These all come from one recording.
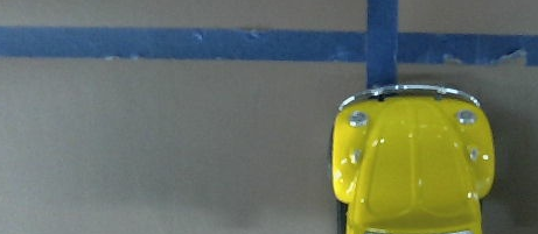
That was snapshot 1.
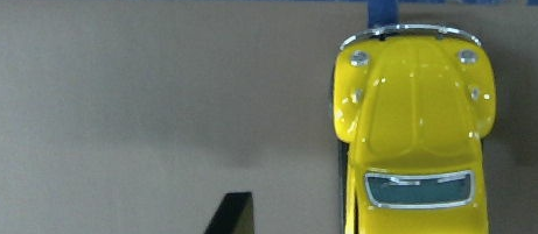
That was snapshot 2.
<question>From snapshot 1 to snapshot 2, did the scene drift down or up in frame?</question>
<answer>up</answer>
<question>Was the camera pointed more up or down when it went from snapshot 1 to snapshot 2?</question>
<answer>down</answer>
